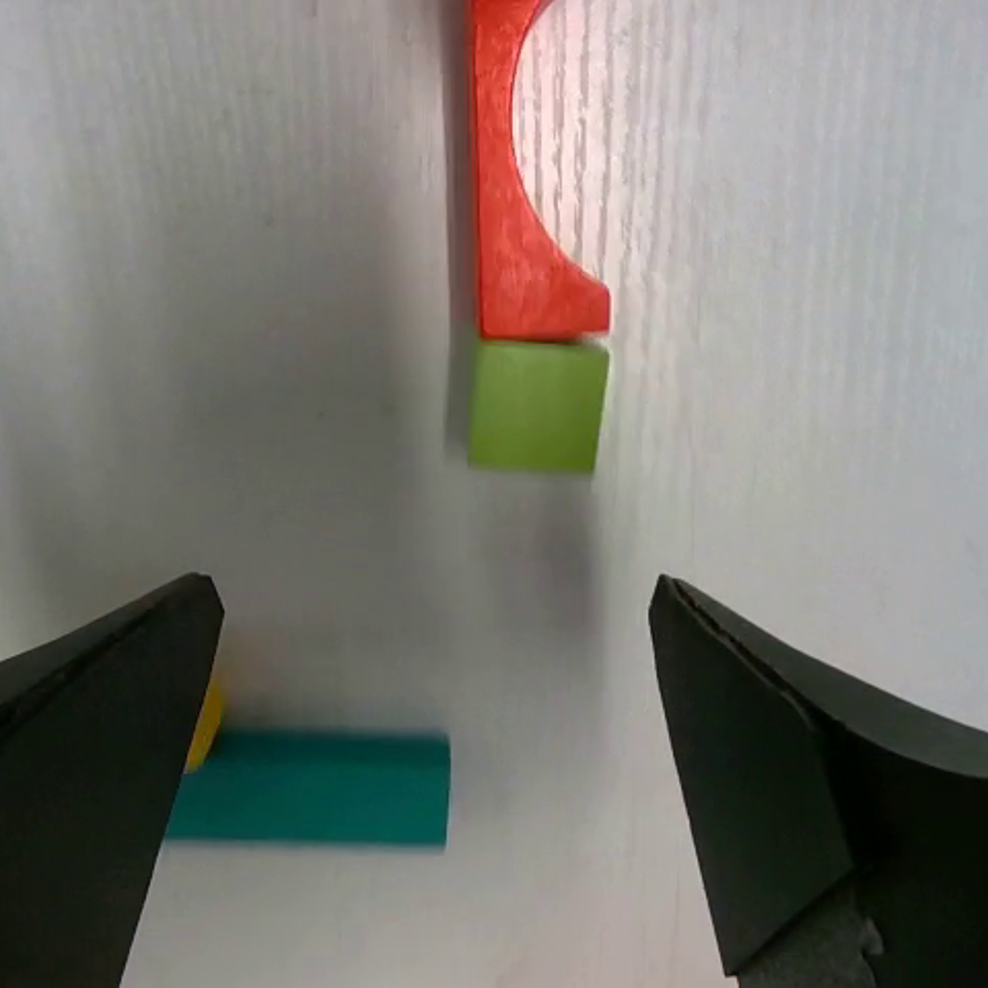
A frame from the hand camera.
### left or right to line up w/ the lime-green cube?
right

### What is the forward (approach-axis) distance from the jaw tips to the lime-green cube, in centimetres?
about 3 cm

